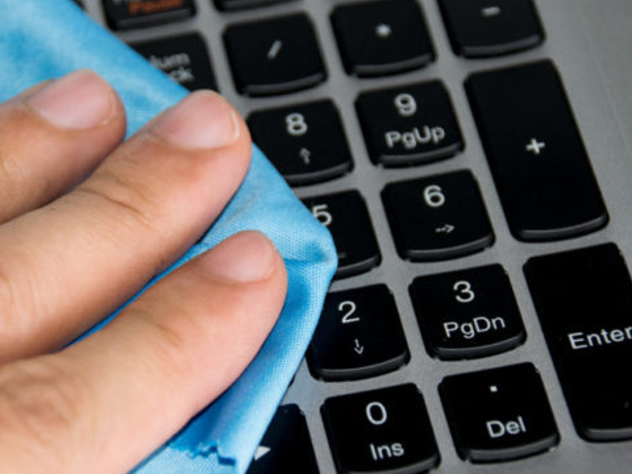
Could you estimate how far the pgup key at (408, 124) is from the camera? In inches, please. Round it.
Answer:
10
